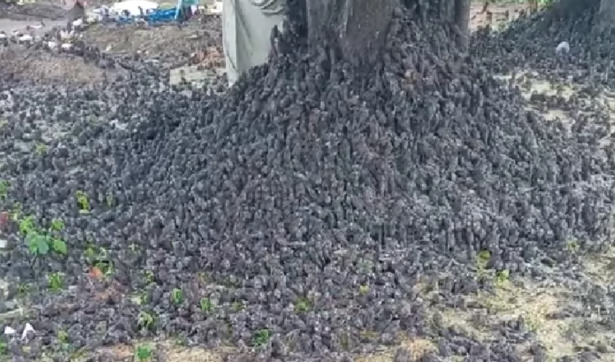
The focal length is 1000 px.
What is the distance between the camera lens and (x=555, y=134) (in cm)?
736

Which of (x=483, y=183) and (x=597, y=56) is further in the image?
(x=597, y=56)

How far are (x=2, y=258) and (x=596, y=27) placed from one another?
7029 mm

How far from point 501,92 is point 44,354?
152 inches

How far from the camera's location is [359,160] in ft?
20.3

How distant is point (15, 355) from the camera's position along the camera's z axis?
15.9ft

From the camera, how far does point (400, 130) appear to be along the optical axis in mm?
6398

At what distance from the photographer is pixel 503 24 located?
12.3 metres

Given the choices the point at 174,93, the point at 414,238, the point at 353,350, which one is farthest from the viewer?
the point at 174,93

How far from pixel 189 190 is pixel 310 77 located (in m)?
1.08

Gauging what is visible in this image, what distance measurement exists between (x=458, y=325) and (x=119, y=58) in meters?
6.87

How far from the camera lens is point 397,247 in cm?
582

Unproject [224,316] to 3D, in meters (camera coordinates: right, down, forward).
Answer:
(-0.42, 0.69, 5.10)

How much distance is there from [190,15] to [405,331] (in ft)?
28.8

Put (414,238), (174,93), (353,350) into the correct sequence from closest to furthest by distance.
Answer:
(353,350), (414,238), (174,93)

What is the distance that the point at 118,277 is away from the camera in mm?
5547

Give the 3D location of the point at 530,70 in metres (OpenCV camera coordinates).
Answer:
(2.26, -1.12, 10.12)

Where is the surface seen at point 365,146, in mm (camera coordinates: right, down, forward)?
(363, -213, 6207)

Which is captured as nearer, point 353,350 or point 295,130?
point 353,350

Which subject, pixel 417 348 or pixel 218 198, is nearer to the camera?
pixel 417 348

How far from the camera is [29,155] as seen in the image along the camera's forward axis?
25.3 ft

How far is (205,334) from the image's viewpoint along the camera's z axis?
16.2ft

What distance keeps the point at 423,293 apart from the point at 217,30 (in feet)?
24.5
